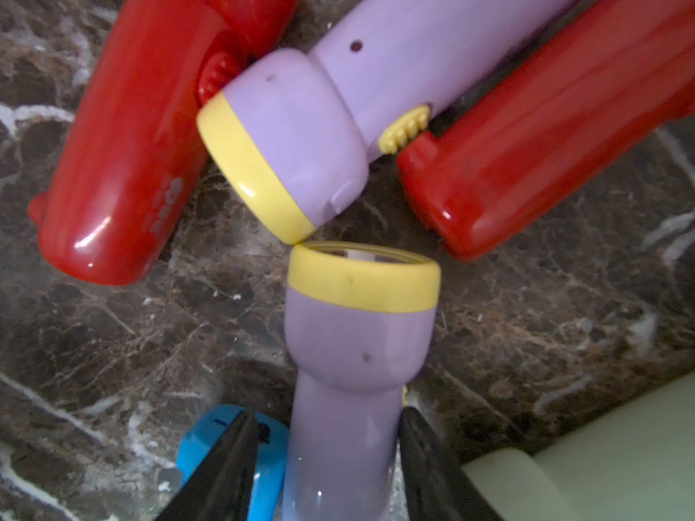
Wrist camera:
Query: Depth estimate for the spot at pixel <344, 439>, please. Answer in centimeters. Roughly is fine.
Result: about 8 centimeters
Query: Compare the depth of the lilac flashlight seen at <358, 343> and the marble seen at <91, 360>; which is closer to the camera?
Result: the lilac flashlight
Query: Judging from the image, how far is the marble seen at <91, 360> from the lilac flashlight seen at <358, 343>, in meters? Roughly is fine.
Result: about 0.13 meters
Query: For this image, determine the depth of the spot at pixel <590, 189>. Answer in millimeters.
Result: about 111 millimeters
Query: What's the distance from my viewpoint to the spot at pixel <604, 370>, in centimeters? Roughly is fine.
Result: about 12 centimeters
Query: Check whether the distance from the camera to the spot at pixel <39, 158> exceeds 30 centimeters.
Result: no
